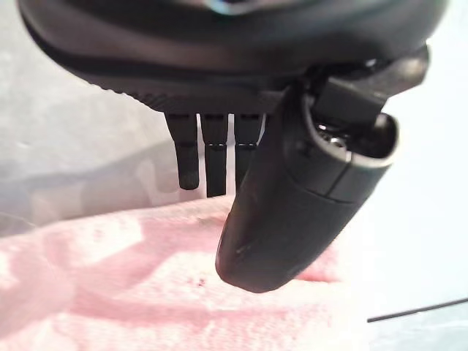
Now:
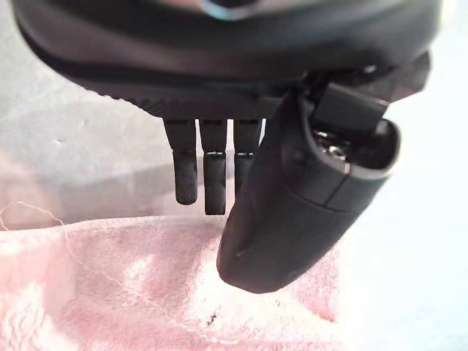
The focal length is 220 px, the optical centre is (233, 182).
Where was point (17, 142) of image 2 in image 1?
[16, 72]
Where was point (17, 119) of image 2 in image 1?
[18, 44]
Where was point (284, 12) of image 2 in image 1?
on the gripper
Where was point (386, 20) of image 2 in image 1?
on the gripper
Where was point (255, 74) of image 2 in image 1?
on the gripper
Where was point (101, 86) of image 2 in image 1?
on the gripper
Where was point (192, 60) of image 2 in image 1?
on the gripper
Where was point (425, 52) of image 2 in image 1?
on the gripper
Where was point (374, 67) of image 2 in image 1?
on the gripper
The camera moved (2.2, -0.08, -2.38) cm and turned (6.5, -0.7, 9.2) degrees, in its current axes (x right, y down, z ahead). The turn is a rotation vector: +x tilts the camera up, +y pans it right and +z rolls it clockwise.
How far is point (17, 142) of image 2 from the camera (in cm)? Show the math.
Match in image 1: (16, 72)
Lens distortion: small
Corrected for the turn = (16, 72) rotated by (-6.5, 0.7, -9.2) degrees = (18, 136)
Parallax in y = 136 - 142 = -6 px, too small to triangulate
Depth by eye: about 20.0 cm
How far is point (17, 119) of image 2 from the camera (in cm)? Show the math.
Match in image 1: (18, 44)
Lens distortion: small
Corrected for the turn = (18, 44) rotated by (-6.5, 0.7, -9.2) degrees = (18, 111)
Parallax in y = 111 - 119 = -8 px, too small to triangulate
Depth by eye: about 19.8 cm
